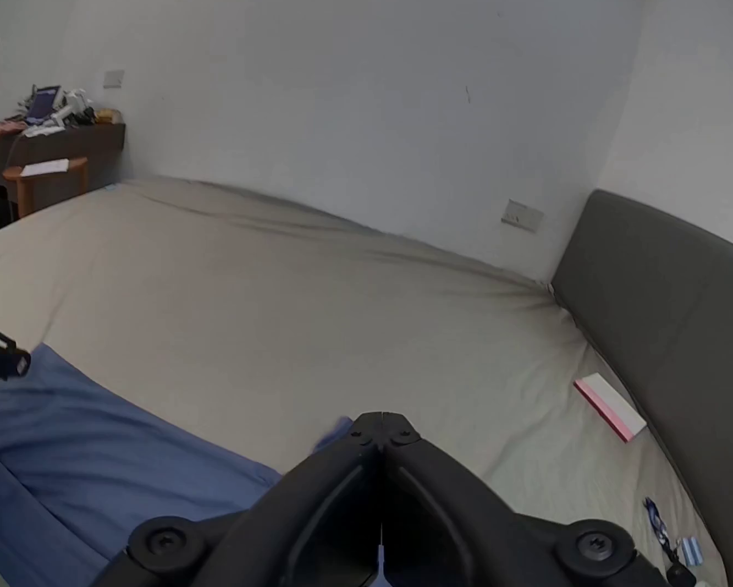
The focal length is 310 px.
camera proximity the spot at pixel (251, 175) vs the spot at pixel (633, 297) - The spot at pixel (633, 297).
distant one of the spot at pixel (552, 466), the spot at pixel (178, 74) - The spot at pixel (178, 74).
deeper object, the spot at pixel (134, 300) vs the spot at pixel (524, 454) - The spot at pixel (134, 300).
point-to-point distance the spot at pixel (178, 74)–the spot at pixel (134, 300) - 122.3 cm.
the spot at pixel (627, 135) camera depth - 86.7 cm.
